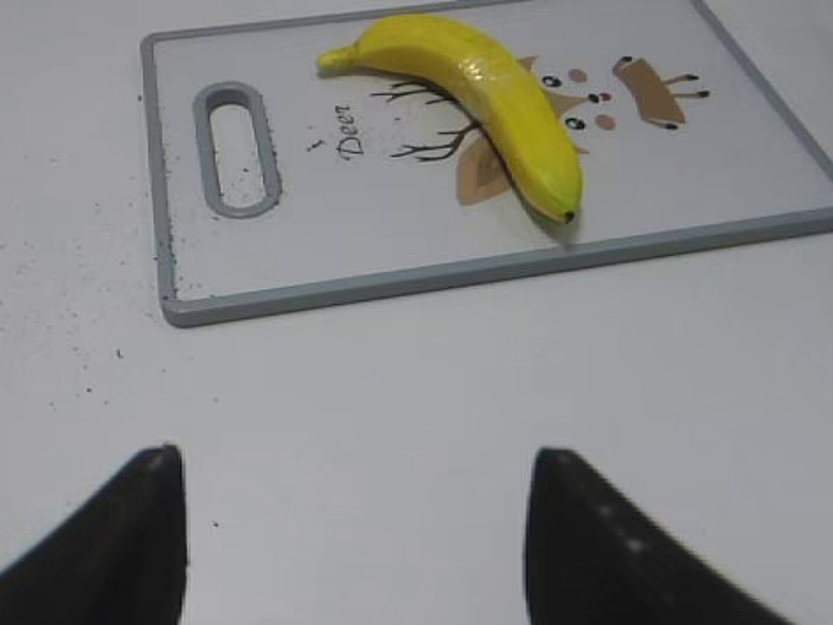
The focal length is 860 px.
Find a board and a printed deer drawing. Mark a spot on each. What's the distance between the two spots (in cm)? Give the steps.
Board: at (360, 193), depth ~ 45.8 cm
Printed deer drawing: at (482, 175), depth ~ 46.2 cm
Offset across the image ~ 6.6 cm
Depth offset = 46.2 - 45.8 = 0.4 cm
Straight-line distance = sqrt(offset across the image**2 + depth offset**2) = sqrt(6.6**2 + 0.4**2) = 6.6 cm
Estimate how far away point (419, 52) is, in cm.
49.0
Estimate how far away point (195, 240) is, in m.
0.439
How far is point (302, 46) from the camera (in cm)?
53.7
